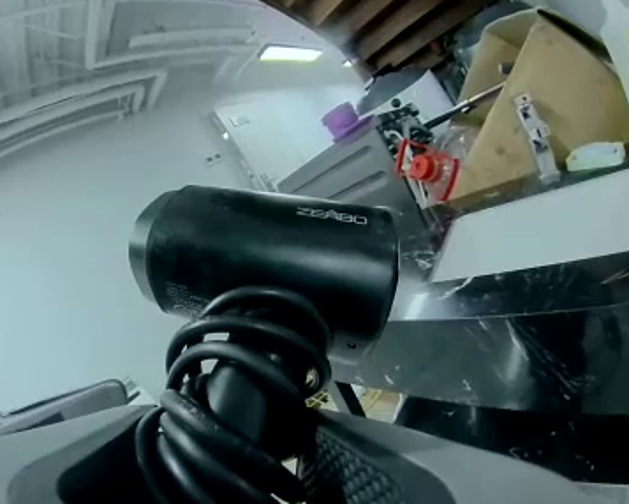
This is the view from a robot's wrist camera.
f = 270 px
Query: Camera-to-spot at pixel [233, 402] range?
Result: ~8.1 centimetres
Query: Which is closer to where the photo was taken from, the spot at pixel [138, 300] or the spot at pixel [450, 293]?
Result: The spot at pixel [450, 293]
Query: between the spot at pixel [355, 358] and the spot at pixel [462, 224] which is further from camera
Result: The spot at pixel [462, 224]
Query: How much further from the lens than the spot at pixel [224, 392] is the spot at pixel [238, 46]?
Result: ~216.3 centimetres
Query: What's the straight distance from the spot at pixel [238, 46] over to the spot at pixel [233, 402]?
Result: ~307.2 centimetres
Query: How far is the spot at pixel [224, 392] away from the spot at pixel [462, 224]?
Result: ~59.6 centimetres
